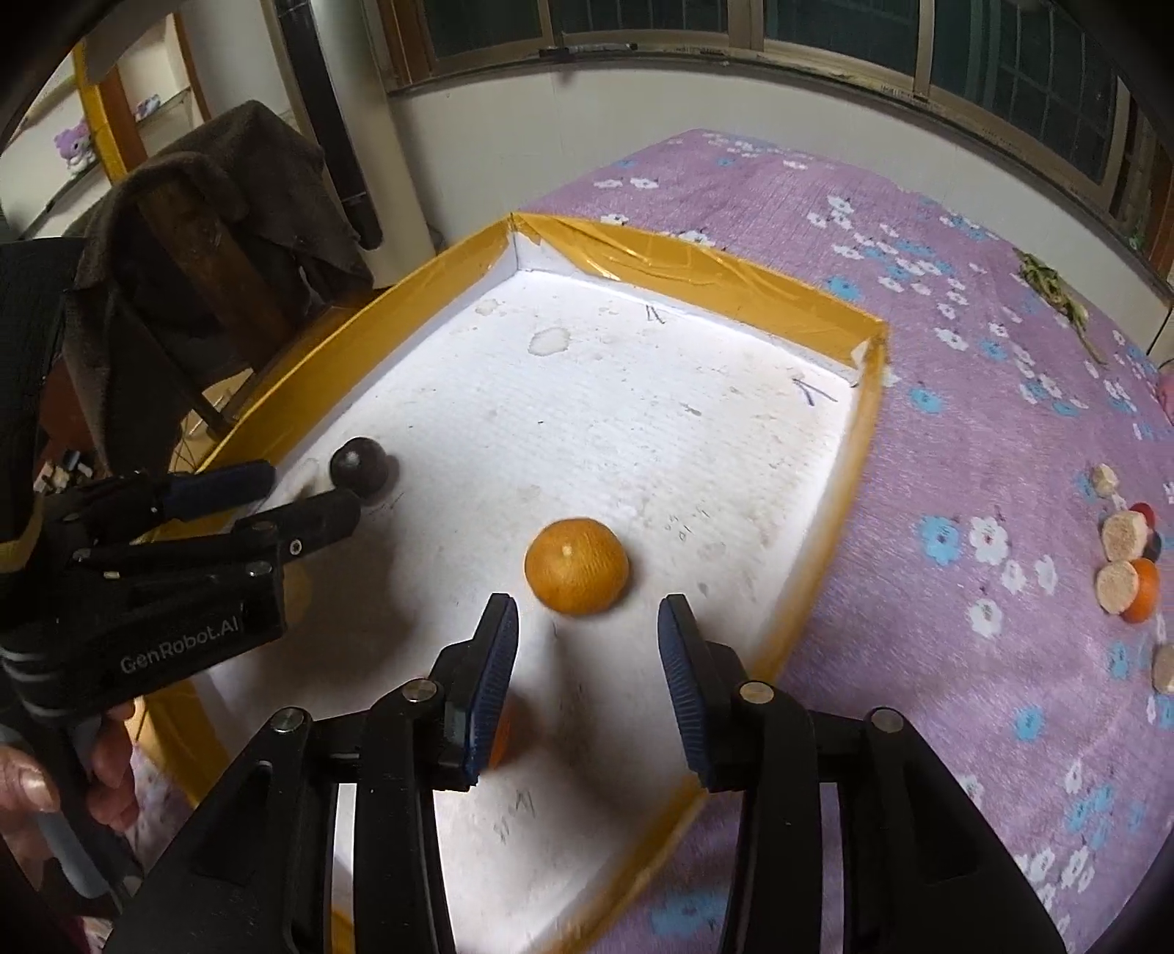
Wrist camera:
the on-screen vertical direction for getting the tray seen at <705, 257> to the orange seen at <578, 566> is down
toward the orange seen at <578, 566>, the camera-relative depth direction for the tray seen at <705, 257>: closer
